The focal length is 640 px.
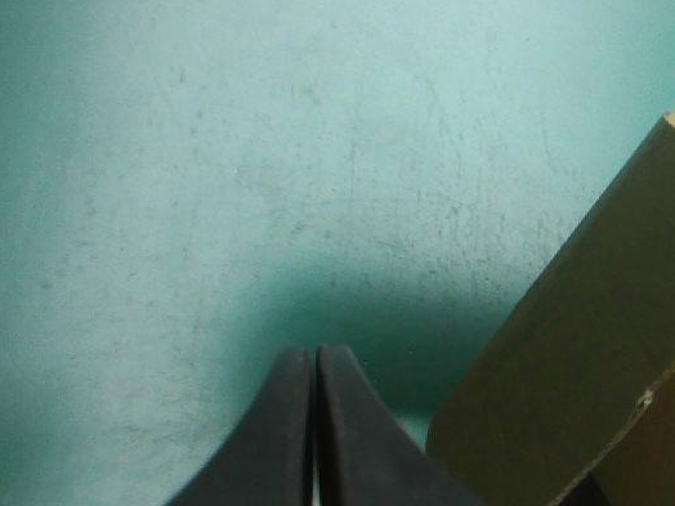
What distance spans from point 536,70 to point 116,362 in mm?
370

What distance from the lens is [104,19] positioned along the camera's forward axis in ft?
1.03

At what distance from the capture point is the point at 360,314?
0.36m

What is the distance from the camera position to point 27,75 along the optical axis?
289 millimetres

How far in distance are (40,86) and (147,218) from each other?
0.08 metres

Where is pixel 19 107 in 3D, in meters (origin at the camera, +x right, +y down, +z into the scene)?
(-0.145, -0.067, 0.285)

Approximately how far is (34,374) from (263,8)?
0.770 ft

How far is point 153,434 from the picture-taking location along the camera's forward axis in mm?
288

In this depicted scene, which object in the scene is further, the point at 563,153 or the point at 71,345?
the point at 563,153

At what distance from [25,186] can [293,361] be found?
0.22 meters

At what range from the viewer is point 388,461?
80mm

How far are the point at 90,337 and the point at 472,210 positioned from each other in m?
0.25

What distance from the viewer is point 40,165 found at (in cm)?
28.4

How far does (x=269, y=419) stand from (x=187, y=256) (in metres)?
0.23

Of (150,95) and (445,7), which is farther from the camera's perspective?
(445,7)

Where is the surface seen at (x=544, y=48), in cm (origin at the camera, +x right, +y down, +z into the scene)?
(15.8, -15.7, 49.2)

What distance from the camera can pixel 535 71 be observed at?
0.48m

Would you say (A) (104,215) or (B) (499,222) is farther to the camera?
(B) (499,222)

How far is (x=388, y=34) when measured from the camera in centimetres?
41.6

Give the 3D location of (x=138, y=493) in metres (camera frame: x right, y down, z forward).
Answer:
(-0.086, 0.104, 0.279)

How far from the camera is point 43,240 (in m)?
0.28
